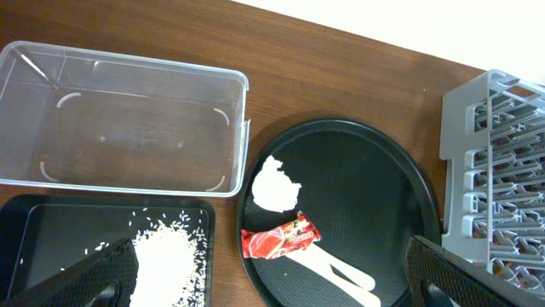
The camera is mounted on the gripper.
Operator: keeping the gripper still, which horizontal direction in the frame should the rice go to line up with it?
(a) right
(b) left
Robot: a
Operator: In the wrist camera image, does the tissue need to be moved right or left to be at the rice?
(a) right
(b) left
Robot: b
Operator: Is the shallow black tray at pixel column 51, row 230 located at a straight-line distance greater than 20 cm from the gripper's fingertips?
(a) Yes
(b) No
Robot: a
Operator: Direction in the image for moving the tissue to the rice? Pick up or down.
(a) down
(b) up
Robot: a
